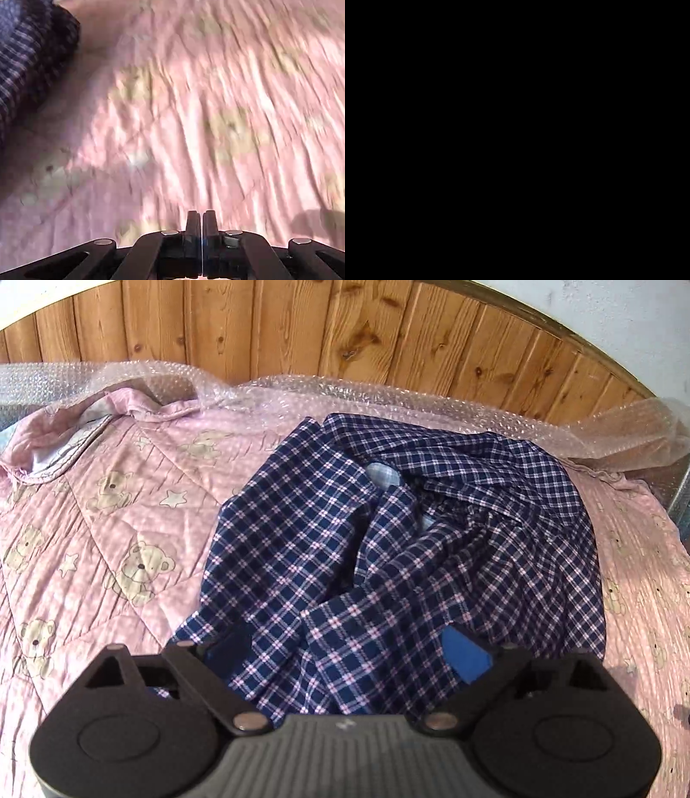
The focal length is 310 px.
Between pixel column 231, row 190 and pixel column 35, row 10, the one lying at greater depth is pixel column 35, row 10.
The distance separating pixel column 10, row 143 and pixel column 17, row 241 is roughly 11.0 cm.
The estimated depth of pixel column 17, row 241 from the camera is 22.2 cm.
